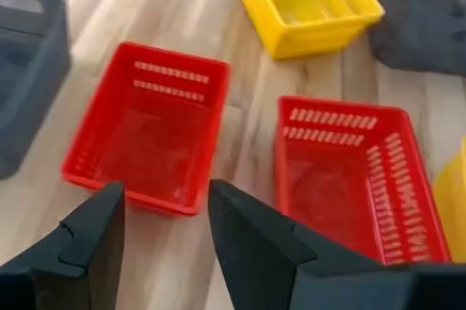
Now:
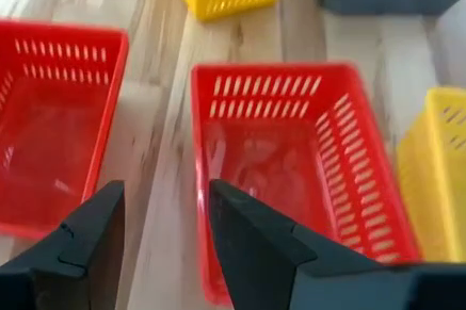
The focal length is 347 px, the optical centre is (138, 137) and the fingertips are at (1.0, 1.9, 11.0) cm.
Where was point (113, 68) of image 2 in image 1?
[217, 92]
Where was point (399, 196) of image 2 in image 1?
[437, 218]
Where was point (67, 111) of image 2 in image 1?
[168, 119]
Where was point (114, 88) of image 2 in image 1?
[222, 107]
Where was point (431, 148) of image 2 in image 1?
[464, 183]
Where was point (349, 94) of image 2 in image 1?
[398, 133]
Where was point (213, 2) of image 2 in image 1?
[290, 47]
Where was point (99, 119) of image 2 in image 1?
[199, 130]
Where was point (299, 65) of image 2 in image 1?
[360, 105]
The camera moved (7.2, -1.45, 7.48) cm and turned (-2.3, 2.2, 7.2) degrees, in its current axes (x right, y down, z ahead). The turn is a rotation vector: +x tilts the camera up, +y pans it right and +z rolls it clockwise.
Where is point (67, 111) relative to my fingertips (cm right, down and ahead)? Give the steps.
Match in image 1: (168, 119)
Lens distortion: small
Without the rotation = (168, 119) rotated by (2.3, -2.2, -7.2) degrees = (151, 102)
Shift in x = 151 − 67 = 84 px
Pixels from centre = 151 − 138 = 13 px
Depth = (focal length × move right − pixels from centre × move ahead) / shift = (347 × 7.2 − 13 × 7.48) / 84 = (2498.4 − 97.24) / 84 = 2401.16 / 84 = 28.6 cm
Right of the camera = (x − centre x) × depth / focal length = (67 − 138) × 28.6 / 347 = -5.9 cm
Down from the camera = (y − centre y) × depth / focal length = (111 − 137) × 28.6 / 347 = -2.1 cm
From the fingertips = (right, down, depth) − fingertips = (-5.9, -2.1, 28.6) − (1.0, 1.9, 11.0) = (-6.9, -4.0, 17.6) cm
Would closing now pinch that exact spot? no
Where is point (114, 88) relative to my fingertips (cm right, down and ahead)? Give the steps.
Match in image 1: (222, 107)
Lens distortion: small
Without the rotation = (222, 107) rotated by (2.3, -2.2, -7.2) degrees = (203, 84)
Shift in x = 203 − 114 = 89 px
Pixels from centre = 203 − 138 = 65 px
Depth = (focal length × move right − pixels from centre × move ahead) / shift = (347 × 7.2 − 65 × 7.48) / 89 = (2498.4 − 486.2) / 89 = 2012.2 / 89 = 22.6 cm
Right of the camera = (x − centre x) × depth / focal length = (114 − 138) × 22.6 / 347 = -1.6 cm
Down from the camera = (y − centre y) × depth / focal length = (88 − 137) × 22.6 / 347 = -3.2 cm
From the fingertips = (right, down, depth) − fingertips = (-1.6, -3.2, 22.6) − (1.0, 1.9, 11.0) = (-2.6, -5.1, 11.6) cm
Would closing now pinch that exact spot? no
